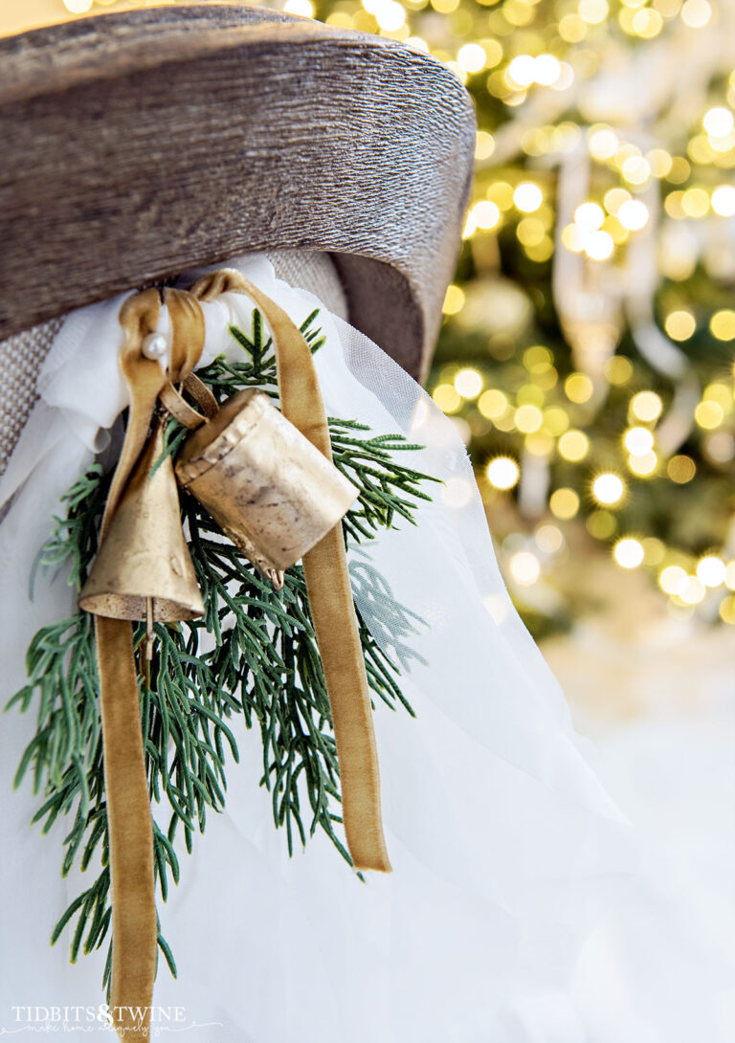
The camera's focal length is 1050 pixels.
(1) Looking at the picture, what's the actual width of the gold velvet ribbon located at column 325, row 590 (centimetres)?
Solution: Maybe 1.7 cm.
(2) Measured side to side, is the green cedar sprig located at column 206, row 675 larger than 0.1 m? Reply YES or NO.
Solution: YES
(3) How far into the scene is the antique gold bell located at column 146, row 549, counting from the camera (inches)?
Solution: I'd say 16.2 in.
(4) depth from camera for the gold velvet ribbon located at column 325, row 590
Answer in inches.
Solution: That's 18.5 in.
